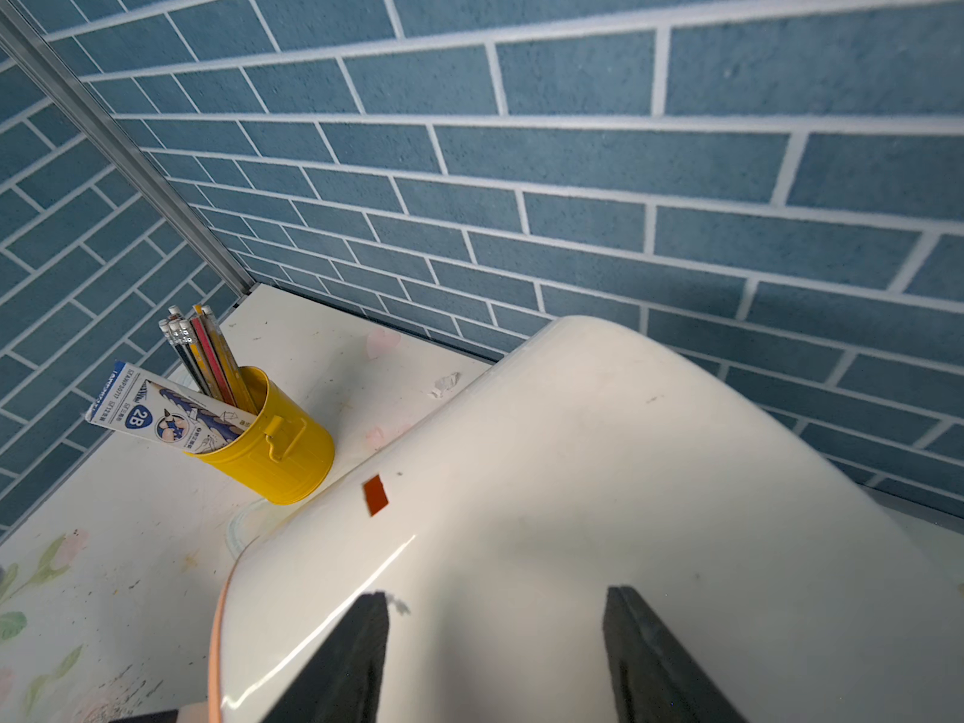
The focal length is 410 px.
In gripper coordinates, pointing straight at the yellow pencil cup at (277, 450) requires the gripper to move down.
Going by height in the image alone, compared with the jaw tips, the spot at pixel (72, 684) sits lower.
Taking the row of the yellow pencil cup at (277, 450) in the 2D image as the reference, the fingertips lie below it.
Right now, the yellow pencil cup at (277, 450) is 35.1 cm from the gripper tips.
